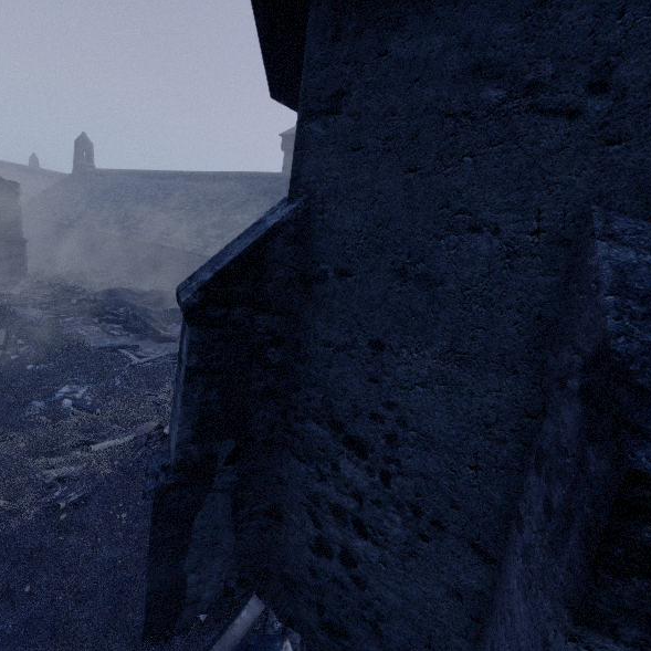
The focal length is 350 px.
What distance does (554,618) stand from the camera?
176 centimetres

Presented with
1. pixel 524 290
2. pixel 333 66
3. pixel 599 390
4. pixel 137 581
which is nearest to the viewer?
pixel 599 390

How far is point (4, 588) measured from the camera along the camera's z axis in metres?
4.37

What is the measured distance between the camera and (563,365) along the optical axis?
2119 mm

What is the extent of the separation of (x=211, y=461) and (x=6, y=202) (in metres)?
23.5

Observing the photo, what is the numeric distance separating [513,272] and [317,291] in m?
1.70

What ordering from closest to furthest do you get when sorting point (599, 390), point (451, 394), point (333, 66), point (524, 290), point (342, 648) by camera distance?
point (599, 390) → point (524, 290) → point (451, 394) → point (333, 66) → point (342, 648)

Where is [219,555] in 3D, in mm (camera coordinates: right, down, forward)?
(-1162, 2520, 3965)

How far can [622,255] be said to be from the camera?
1901 millimetres

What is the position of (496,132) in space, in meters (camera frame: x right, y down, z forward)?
(1.18, -1.33, 2.39)

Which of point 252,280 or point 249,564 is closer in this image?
point 252,280

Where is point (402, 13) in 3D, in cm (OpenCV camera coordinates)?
(60, -240, 266)

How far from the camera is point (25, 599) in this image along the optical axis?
435cm

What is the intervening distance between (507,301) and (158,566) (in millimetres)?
4112

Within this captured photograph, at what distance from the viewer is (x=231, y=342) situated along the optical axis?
3334mm

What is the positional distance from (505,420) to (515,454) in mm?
251

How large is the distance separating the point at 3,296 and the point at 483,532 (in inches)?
826

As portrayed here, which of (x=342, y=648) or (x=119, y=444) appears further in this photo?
(x=119, y=444)

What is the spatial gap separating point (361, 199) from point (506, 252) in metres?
1.26

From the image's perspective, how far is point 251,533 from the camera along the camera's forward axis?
13.4 ft

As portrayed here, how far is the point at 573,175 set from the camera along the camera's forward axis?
2.18 metres

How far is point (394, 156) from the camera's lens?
2.83 metres

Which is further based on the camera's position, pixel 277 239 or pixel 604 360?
pixel 277 239
